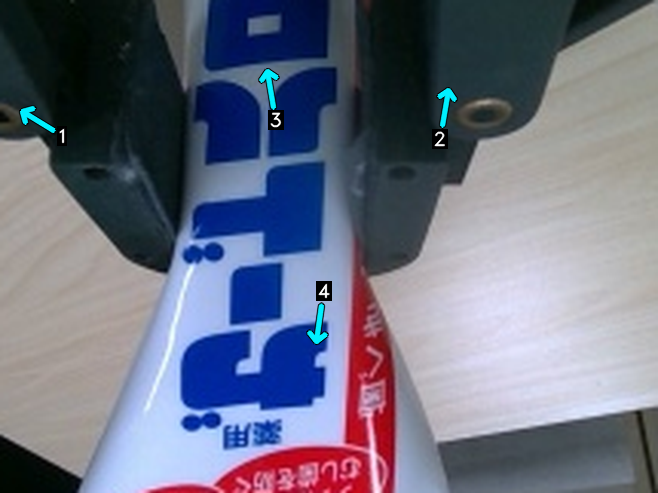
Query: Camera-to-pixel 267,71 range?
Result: 9.2 cm
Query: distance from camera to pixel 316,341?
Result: 8.5 cm
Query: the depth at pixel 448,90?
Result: 6.7 cm
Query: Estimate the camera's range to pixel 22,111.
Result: 7.1 cm
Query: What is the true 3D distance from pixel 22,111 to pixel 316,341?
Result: 4.3 cm
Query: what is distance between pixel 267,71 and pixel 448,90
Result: 3.4 cm
